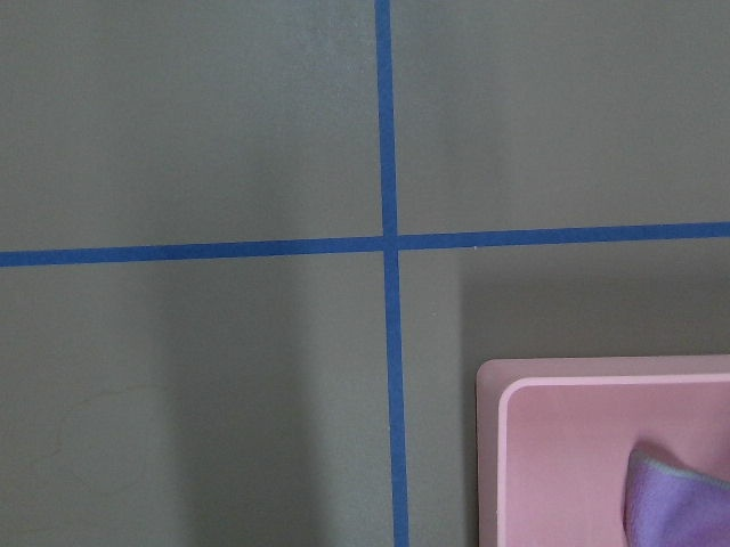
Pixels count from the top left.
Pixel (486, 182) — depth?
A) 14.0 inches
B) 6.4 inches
A
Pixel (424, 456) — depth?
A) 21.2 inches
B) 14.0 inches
B
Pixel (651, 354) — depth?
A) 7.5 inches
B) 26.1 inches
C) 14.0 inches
C
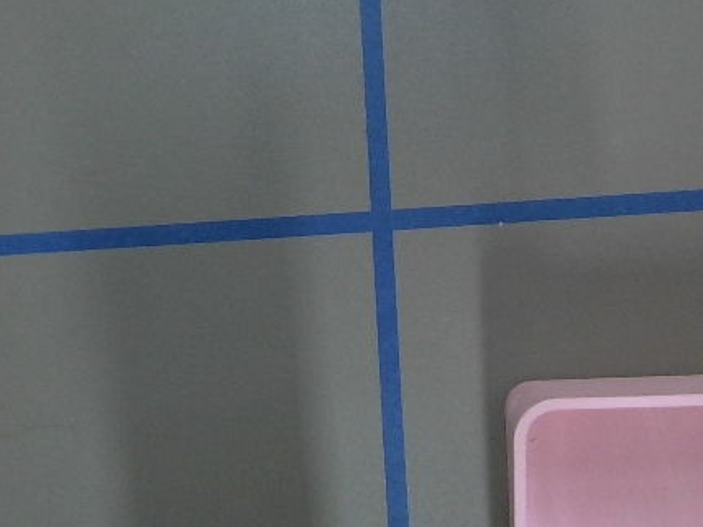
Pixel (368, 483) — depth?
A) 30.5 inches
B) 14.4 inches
B
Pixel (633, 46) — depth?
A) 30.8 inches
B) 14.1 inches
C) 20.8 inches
B
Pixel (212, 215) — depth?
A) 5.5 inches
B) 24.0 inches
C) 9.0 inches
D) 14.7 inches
D
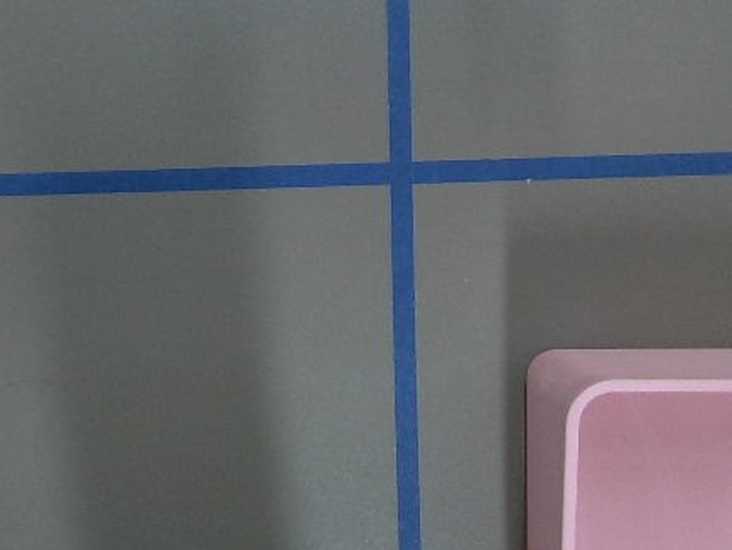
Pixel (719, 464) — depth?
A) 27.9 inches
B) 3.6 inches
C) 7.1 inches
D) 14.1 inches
D
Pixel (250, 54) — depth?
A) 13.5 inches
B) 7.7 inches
A
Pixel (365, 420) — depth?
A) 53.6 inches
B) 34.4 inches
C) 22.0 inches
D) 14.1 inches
D
